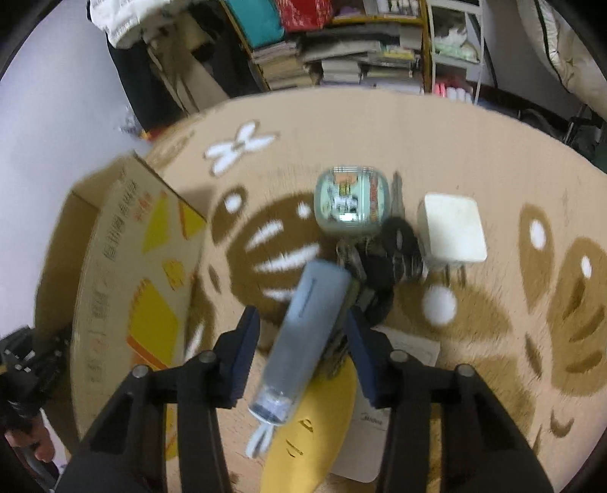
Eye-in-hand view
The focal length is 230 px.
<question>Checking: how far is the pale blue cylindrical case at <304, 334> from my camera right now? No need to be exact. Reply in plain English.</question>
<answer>12 centimeters or so.</answer>
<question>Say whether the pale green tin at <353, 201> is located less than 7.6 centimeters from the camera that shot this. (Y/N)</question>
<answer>N</answer>
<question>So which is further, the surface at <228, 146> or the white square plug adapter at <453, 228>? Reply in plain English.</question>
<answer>It's the surface at <228, 146>.</answer>
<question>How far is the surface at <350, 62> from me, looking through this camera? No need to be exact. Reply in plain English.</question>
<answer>Depth: 66 centimeters.</answer>
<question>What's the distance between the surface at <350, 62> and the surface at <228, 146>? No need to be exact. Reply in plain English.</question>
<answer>Around 76 centimeters, point to point.</answer>
